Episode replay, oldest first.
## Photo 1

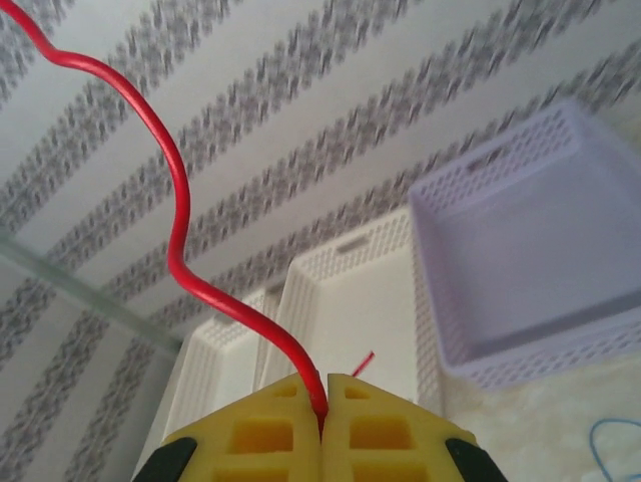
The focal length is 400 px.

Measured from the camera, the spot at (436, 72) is 52.8 centimetres away.
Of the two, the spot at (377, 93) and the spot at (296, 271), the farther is the spot at (296, 271).
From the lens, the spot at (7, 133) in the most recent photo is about 65.3 centimetres away.
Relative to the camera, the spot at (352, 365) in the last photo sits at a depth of 59.0 centimetres.
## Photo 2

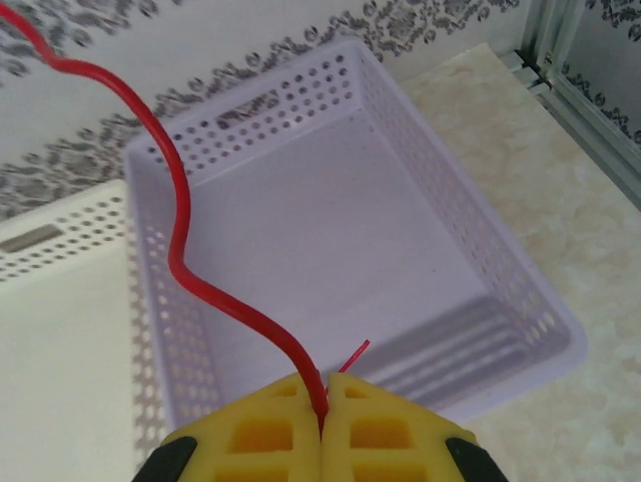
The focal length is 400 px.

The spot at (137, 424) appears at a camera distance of 26.0 centimetres.
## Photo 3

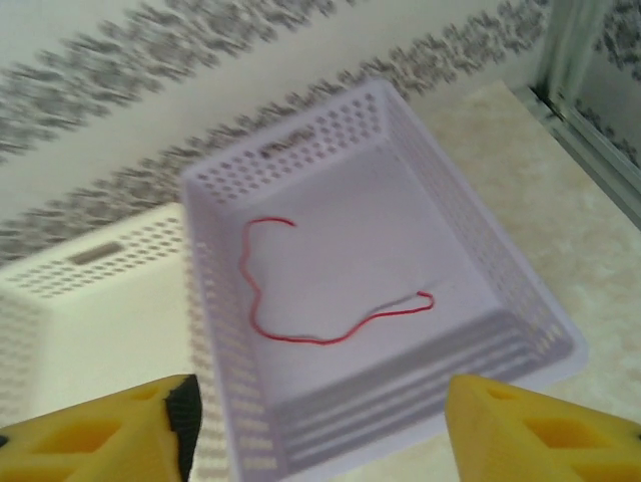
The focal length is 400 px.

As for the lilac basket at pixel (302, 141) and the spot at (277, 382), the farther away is the lilac basket at pixel (302, 141).
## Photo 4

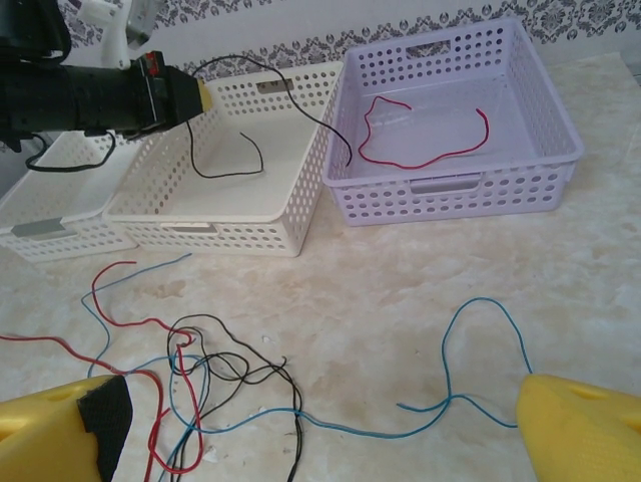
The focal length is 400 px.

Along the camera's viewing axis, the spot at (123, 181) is 52.9 centimetres out.
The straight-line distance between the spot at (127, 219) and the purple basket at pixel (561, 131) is 49.2 centimetres.
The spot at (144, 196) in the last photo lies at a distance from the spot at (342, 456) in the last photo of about 42.8 centimetres.
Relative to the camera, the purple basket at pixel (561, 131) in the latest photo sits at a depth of 40.0 centimetres.
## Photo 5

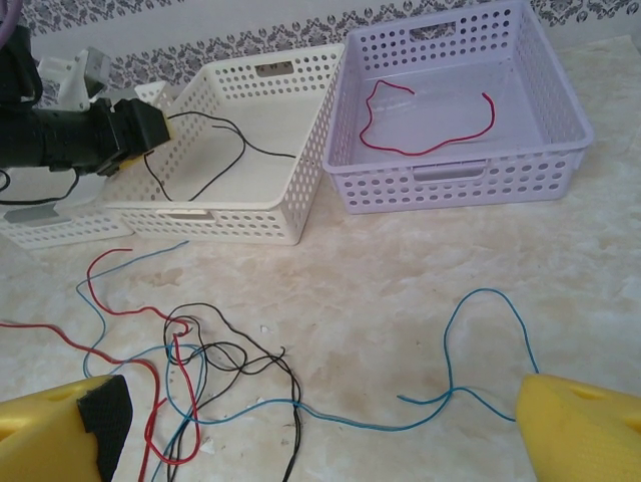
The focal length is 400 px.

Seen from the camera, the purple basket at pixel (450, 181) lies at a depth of 40.3 centimetres.
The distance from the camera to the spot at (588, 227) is 38.5 centimetres.
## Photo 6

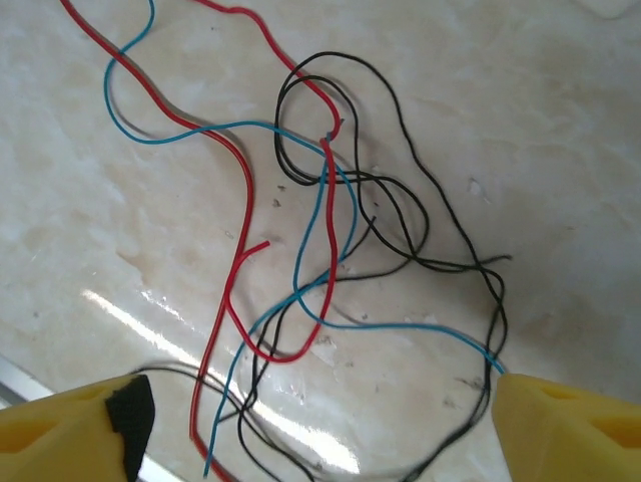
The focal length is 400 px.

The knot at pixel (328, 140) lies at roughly 19.8 centimetres from the camera.
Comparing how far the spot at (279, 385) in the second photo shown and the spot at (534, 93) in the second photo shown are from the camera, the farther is the spot at (534, 93) in the second photo shown.
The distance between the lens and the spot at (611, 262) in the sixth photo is 20.0 centimetres.
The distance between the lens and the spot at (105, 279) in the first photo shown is 90.2 centimetres.
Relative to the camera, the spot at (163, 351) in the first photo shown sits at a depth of 102.3 centimetres.
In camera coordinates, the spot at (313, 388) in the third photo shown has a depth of 36.4 centimetres.
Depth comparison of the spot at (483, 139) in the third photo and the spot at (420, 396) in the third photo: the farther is the spot at (483, 139) in the third photo.
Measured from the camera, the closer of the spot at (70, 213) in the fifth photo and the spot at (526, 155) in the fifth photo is the spot at (526, 155) in the fifth photo.
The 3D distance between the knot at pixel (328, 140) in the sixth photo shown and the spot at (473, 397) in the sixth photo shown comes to 15.1 centimetres.
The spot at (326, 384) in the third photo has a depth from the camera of 36.3 centimetres.
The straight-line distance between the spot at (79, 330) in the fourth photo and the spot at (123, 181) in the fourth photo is 20.0 centimetres.
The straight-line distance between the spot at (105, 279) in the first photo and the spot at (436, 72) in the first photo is 81.4 centimetres.
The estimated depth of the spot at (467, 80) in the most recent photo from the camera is 20.5 centimetres.
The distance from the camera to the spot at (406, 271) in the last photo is 20.6 centimetres.
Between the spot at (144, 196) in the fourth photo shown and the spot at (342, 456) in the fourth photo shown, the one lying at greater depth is the spot at (144, 196) in the fourth photo shown.
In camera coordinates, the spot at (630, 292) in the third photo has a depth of 33.3 centimetres.
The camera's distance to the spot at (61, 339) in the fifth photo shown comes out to 45.9 centimetres.
